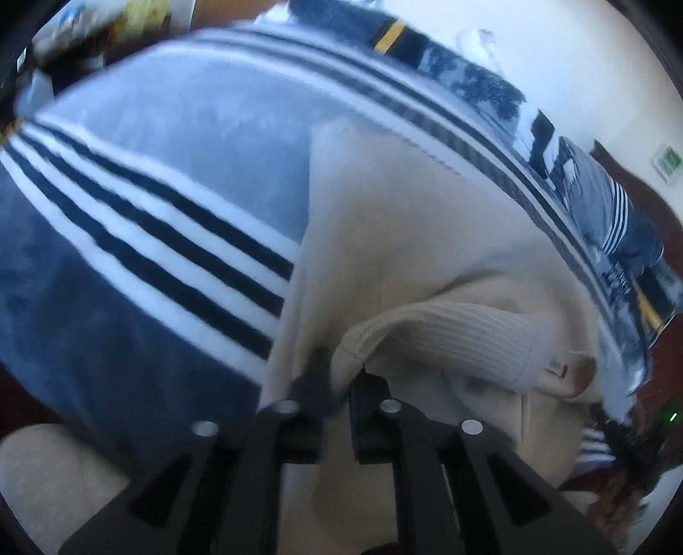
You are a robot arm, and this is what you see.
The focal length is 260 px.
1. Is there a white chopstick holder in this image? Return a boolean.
False
2. For this image, determine the depth of the spot at pixel (563, 301). (Unit: cm)
About 24.1 centimetres
3. Point to the grey bed blanket. If something is missing from the image, reply 'absent'.
(170, 127)
